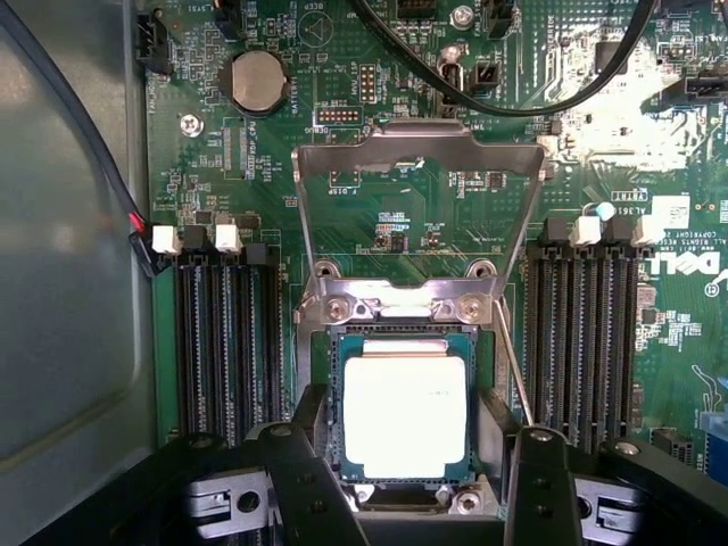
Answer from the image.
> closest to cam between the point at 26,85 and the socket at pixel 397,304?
point at 26,85
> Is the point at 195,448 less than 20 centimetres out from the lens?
yes
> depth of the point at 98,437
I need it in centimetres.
14
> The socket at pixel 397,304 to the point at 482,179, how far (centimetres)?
5
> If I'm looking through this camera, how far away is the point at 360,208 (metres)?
0.16
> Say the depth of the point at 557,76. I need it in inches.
6
